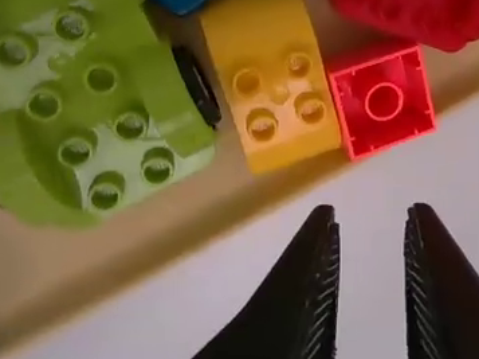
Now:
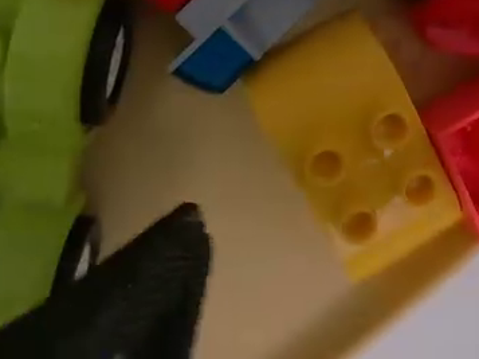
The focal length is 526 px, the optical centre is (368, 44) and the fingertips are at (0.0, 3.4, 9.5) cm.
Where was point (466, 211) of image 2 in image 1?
[343, 135]
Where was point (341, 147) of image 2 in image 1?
[261, 72]
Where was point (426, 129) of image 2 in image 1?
[324, 71]
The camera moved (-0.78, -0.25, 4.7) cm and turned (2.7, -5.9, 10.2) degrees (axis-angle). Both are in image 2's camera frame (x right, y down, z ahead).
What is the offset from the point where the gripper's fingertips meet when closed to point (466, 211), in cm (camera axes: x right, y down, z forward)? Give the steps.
In image 1: (343, 135)
Lens distortion: small
With the camera's turn undone = (343, 135) rotated by (-2.7, 5.9, -10.2) degrees = (416, 159)
Disparity in y = 159 − 211 = -52 px
Pixels from centre = 159 − 44 = 115 px
Depth = (focal length × move down − pixels from centre × move ahead) / disparity = (526 × (-0.25) − 115 × 4.7) / (-52) = (-131.5 − 540.5) / (-52) = -672 / (-52) = 12.9 cm
Right of the camera = (x − centre x) × depth / focal length = (466 − 368) × 12.9 / 526 = 2.4 cm
Down from the camera = (y − centre y) × depth / focal length = (211 − 44) × 12.9 / 526 = 4.1 cm
From the fingertips = (right, down, depth) − fingertips = (2.4, 4.1, 12.9) − (0.0, 3.4, 9.5) = (2.4, 0.7, 3.4) cm
Would the fingertips close on that exact spot? no
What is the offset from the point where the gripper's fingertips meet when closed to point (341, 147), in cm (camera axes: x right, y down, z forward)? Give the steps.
In image 1: (261, 72)
Lens distortion: small
With the camera's turn undone = (261, 72) rotated by (-2.7, 5.9, -10.2) degrees = (325, 110)
Disparity in y = 110 − 147 = -37 px
Pixels from centre = 110 − 44 = 66 px
Depth = (focal length × move down − pixels from centre × move ahead) / disparity = (526 × (-0.25) − 66 × 4.7) / (-37) = (-131.5 − 310.2) / (-37) = -441.7 / (-37) = 11.9 cm
Right of the camera = (x − centre x) × depth / focal length = (341 − 368) × 11.9 / 526 = -0.6 cm
Down from the camera = (y − centre y) × depth / focal length = (147 − 44) × 11.9 / 526 = 2.3 cm
From the fingertips = (right, down, depth) − fingertips = (-0.6, 2.3, 11.9) − (0.0, 3.4, 9.5) = (-0.6, -1.1, 2.4) cm
Would the fingertips close on that exact spot? no
